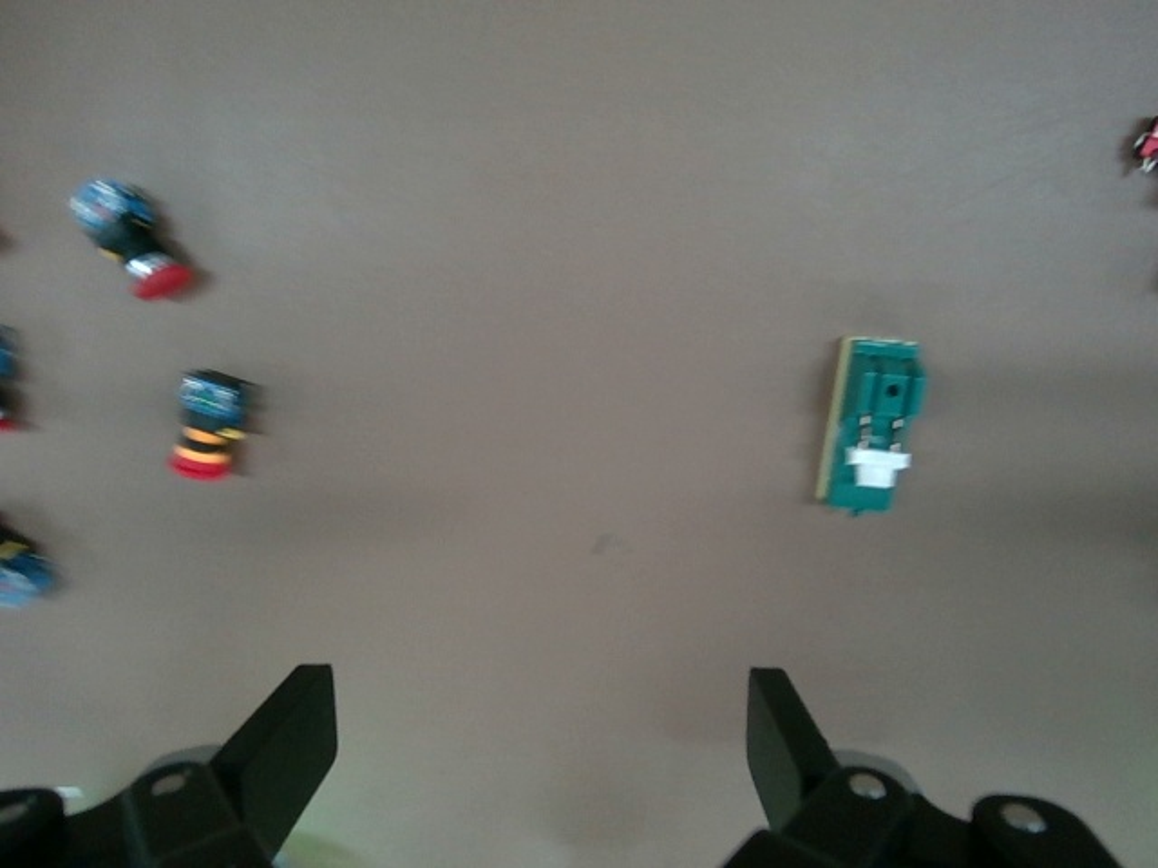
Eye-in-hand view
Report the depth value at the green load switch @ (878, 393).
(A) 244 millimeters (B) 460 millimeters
(B) 460 millimeters
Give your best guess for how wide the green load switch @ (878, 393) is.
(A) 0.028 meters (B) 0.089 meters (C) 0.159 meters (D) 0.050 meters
(D) 0.050 meters
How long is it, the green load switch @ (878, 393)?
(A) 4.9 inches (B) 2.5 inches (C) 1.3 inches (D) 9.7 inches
(A) 4.9 inches
